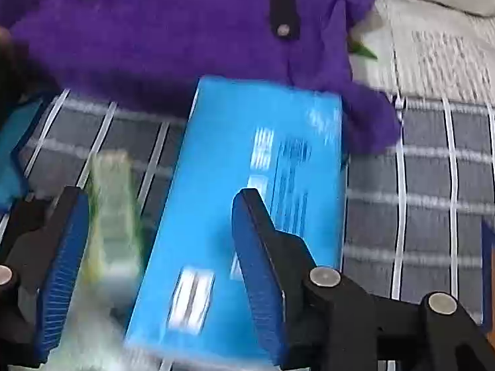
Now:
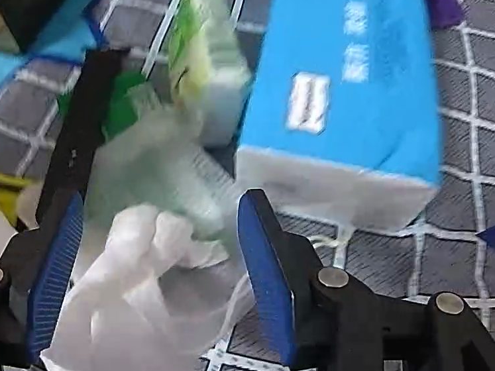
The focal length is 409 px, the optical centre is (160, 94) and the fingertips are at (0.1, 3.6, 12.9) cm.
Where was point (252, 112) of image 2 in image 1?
[141, 304]
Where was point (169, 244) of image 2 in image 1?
out of view
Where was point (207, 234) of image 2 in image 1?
out of view
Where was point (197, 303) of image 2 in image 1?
out of view
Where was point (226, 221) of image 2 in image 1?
out of view
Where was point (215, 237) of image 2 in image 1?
out of view
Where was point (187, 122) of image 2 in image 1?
[92, 297]
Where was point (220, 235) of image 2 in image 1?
out of view
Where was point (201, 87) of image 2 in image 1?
[97, 277]
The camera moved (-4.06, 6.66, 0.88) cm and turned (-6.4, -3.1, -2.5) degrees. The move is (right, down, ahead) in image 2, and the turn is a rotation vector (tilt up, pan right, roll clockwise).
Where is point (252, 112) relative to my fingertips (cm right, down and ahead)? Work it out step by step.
In image 1: (141, 304)
Lens distortion: too large to triangulate
Depth: about 16.0 cm
Right of the camera = (x - centre x) * depth / focal length = (252 - 160) * 16.0 / 409 = 3.6 cm
Down from the camera = (y - centre y) * depth / focal length = (112 - 94) * 16.0 / 409 = 0.7 cm
Offset = (right, down, depth) - fingertips = (3.6, 0.7, 16.0) - (0.1, 3.6, 12.9) = (3.5, -2.9, 3.1) cm
Between the fingers? no
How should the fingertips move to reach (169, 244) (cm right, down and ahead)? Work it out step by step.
In image 1: out of view, so can't triangulate
Depth: about 15.1 cm
Right of the camera: about 0.4 cm
Down from the camera: about 5.8 cm
Offset = (right, down, depth) - fingertips = (0.4, 5.8, 15.1) - (0.1, 3.6, 12.9) = (0.3, 2.2, 2.2) cm
Between the fingers? no
